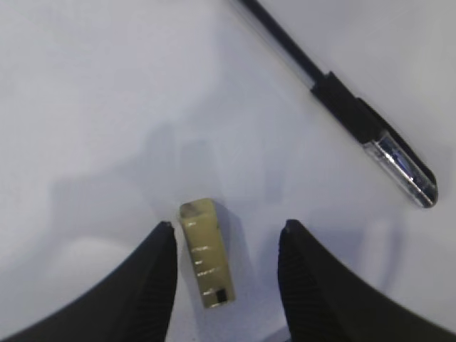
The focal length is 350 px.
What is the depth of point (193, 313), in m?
0.14
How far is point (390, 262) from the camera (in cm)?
14.8
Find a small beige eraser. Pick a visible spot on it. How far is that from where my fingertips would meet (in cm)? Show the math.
Where the fingertips would meet: at (225, 230), depth: about 12.1 cm
Small beige eraser: at (206, 253), depth: about 11.5 cm
Forward = object depth - fingertip depth = 11.5 - 12.1 = -0.6 cm
Right of the fingertips: about -0.6 cm
Down from the fingertips: about 0.6 cm
Straight-line distance = sqrt(forward^2 + right^2 + down^2) = sqrt((-0.6)^2 + (-0.6)^2 + 0.6^2) = 1.0 cm
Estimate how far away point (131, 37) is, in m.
0.12
